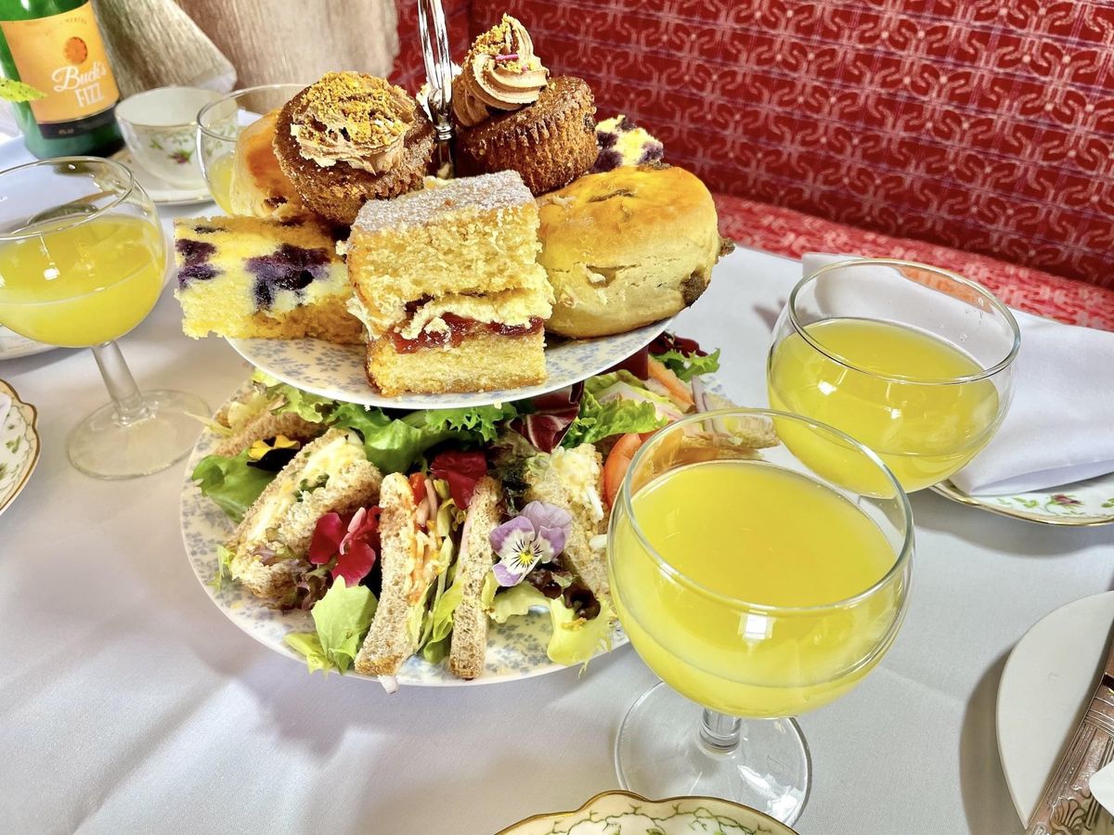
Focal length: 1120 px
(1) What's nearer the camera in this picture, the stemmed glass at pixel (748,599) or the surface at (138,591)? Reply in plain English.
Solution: From the camera's viewpoint, the closer of the stemmed glass at pixel (748,599) and the surface at (138,591) is the stemmed glass at pixel (748,599).
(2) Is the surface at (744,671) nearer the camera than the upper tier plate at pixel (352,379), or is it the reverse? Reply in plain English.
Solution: Of the surface at (744,671) and the upper tier plate at pixel (352,379), the lower depth value goes to the surface at (744,671).
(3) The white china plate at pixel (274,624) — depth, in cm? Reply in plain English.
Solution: From the look of it, the white china plate at pixel (274,624) is 49.2cm from the camera.
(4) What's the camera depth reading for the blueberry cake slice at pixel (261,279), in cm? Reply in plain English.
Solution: From where the picture was taken, the blueberry cake slice at pixel (261,279) is about 49.2cm away.
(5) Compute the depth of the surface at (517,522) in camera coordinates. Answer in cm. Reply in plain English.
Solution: Seen from the camera, the surface at (517,522) lies at a depth of 50.3cm.
